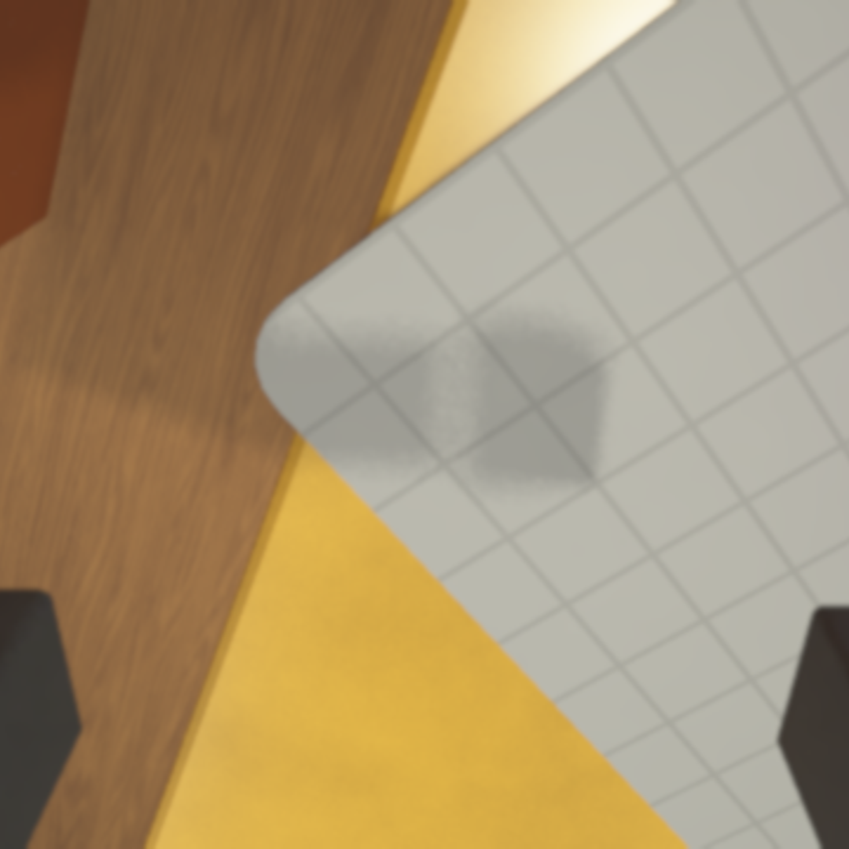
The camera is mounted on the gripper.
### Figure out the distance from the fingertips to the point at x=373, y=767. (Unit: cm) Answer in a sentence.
The distance separating the point at x=373, y=767 from the fingertips is 10.4 centimeters.

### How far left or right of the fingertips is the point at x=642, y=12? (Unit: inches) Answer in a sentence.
Relative to the jaws, the side-to-side position of the point at x=642, y=12 is 1.2 inches to the right.

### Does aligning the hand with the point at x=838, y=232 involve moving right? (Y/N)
Y

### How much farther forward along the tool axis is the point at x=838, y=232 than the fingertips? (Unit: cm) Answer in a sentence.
Projected onto the approach axis, the distance from the fingertips to the point at x=838, y=232 comes to 5.9 centimeters.

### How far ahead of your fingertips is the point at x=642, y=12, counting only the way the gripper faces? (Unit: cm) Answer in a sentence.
In the gripper's forward direction, the gap from the tips to the point at x=642, y=12 measures 6.1 centimeters.

